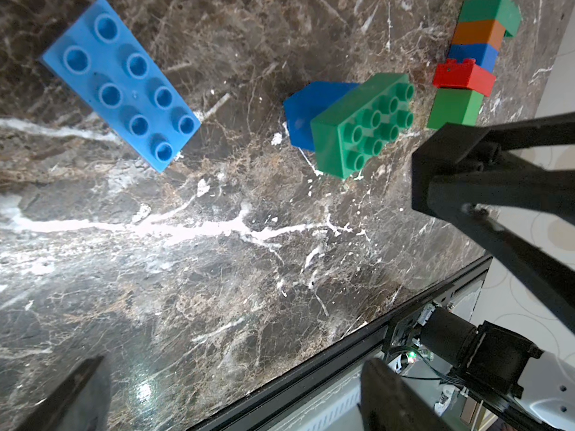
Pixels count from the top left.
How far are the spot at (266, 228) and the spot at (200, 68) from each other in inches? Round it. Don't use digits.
five inches

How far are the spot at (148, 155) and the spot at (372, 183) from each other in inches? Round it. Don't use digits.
nine inches

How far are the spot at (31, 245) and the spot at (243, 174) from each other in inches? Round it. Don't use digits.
five inches

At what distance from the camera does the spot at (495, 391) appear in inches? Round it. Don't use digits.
eighteen inches

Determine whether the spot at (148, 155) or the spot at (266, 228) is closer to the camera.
the spot at (148, 155)

